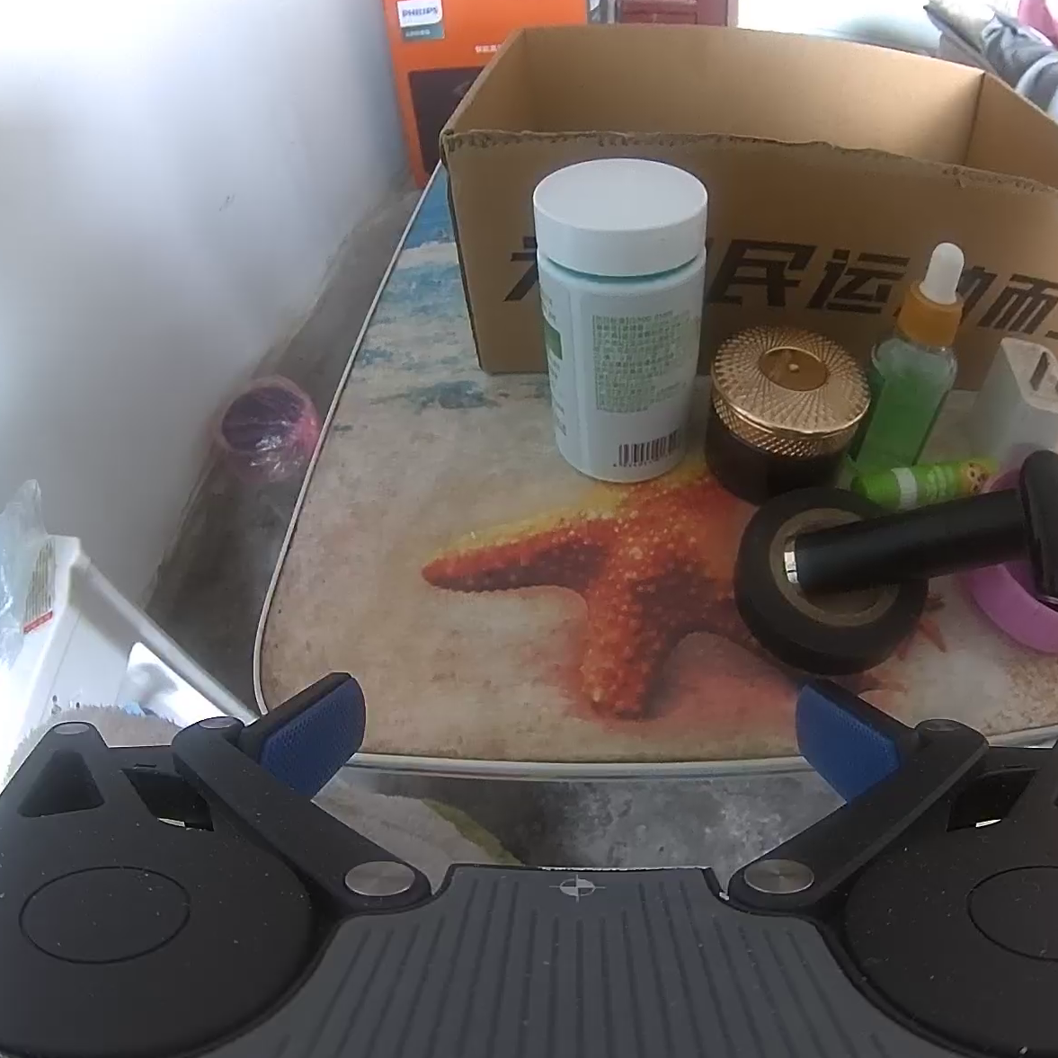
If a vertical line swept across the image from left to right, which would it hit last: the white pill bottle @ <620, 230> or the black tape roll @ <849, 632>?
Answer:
The black tape roll.
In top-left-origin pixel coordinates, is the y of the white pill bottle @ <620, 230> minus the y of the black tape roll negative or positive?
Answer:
Negative.
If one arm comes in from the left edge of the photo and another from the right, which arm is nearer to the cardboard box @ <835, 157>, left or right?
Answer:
Right.
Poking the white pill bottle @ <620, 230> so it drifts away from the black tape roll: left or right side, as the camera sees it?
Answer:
Right.
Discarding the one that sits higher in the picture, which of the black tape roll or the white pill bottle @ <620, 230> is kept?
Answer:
The black tape roll.
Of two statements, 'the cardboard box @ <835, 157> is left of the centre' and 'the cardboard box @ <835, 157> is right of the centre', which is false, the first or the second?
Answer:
The first.
